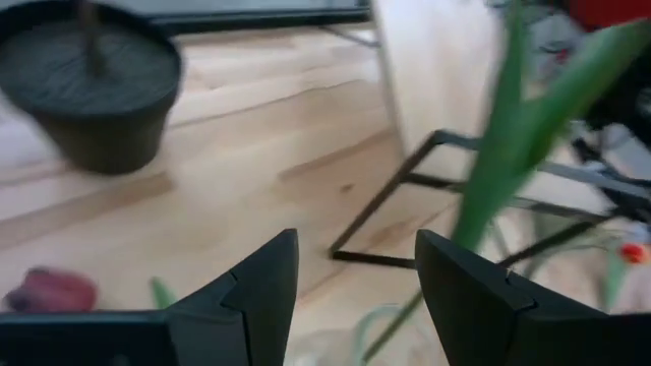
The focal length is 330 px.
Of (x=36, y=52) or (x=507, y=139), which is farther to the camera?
(x=36, y=52)

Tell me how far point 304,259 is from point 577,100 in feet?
0.880

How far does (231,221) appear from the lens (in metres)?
0.326

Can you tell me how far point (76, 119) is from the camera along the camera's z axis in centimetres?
21.8

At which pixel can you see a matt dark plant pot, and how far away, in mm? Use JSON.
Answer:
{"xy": [95, 97], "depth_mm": 231}

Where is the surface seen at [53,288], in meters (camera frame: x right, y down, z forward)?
(-0.186, 0.069, 0.220)

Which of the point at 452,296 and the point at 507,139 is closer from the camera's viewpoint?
the point at 452,296

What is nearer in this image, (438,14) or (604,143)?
(438,14)

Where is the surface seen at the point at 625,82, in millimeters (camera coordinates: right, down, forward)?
(454, -159, 499)

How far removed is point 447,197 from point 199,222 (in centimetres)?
33.8

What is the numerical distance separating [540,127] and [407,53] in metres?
0.258

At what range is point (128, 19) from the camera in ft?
0.903

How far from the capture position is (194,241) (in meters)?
0.301

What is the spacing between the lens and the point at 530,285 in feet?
0.221

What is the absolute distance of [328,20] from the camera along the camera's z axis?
595 mm

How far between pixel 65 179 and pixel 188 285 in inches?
5.58

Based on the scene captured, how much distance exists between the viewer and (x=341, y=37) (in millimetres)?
596

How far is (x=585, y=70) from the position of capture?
117mm
